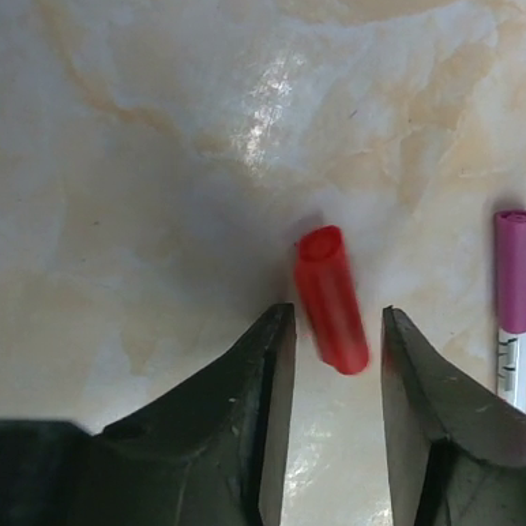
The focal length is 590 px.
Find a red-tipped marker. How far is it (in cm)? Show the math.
Position in the image: (325, 284)
Opposite edges: (304, 309), (354, 297)
Size in the image = √((354 - 304)² + (309 - 297)²) = 51 px
Actual size ≈ 1.3 cm
Depth = focal length · actual size / size in the image = 590 · 1.3 / 51 = 15.0 cm
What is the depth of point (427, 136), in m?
0.147
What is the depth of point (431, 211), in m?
0.158
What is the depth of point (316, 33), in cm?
12.2
